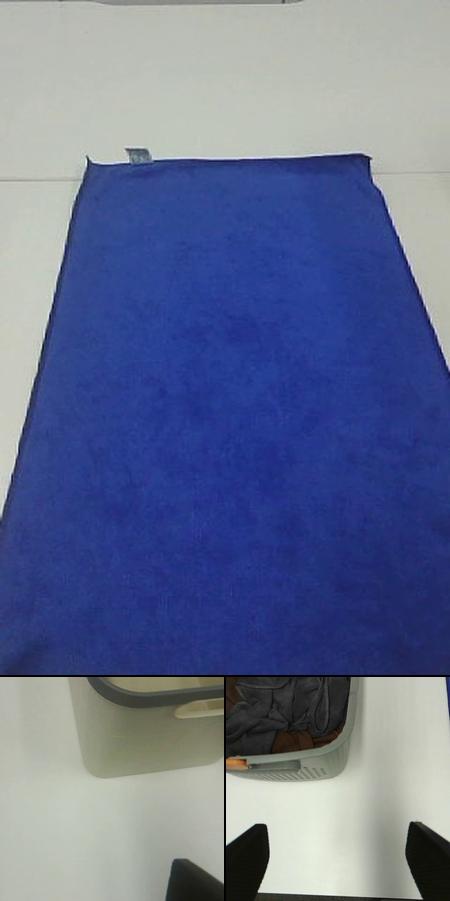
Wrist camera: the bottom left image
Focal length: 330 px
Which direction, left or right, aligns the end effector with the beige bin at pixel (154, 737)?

right

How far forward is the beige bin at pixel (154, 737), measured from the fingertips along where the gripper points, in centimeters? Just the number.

26.3

